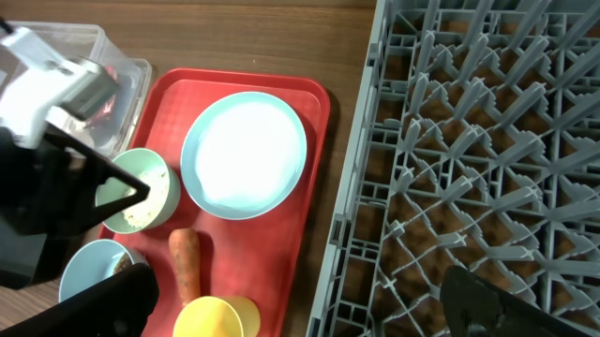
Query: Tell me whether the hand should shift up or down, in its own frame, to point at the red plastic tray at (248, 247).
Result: down
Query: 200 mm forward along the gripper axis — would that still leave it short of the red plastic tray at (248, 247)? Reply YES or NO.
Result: YES
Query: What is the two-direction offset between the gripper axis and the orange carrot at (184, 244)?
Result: left: 144 mm and down: 177 mm
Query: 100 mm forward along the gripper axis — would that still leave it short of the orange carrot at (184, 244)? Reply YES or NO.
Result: YES
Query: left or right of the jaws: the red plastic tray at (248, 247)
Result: left
